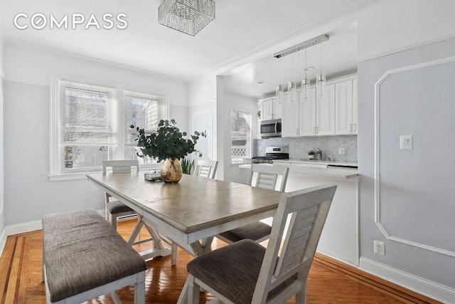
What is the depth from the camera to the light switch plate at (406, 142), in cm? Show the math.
Opposite edges: (405, 135), (405, 149)
Real span parallel to the image plane ≈ 12.1 cm
Span in pixels = 149 − 135 = 14 px
Focal length ≈ 230 px
Depth = focal length × real span ÷ span in pixels = 230 × 12.1 ÷ 14 = 198.8 cm
